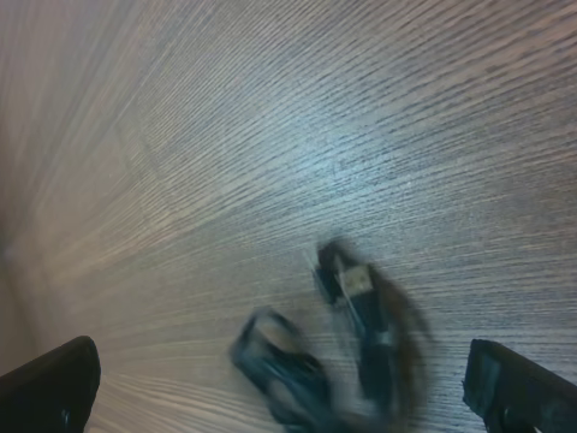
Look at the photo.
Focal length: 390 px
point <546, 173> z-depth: 5 in.
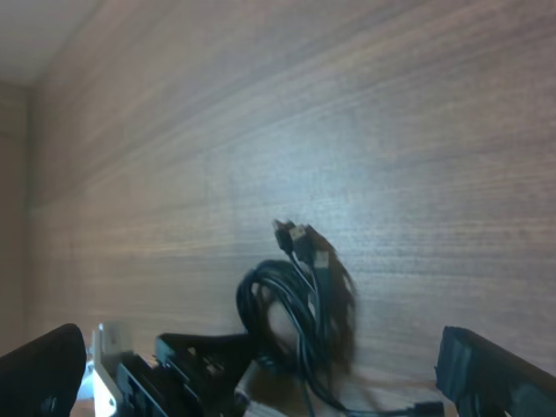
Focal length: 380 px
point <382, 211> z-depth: 10 in.
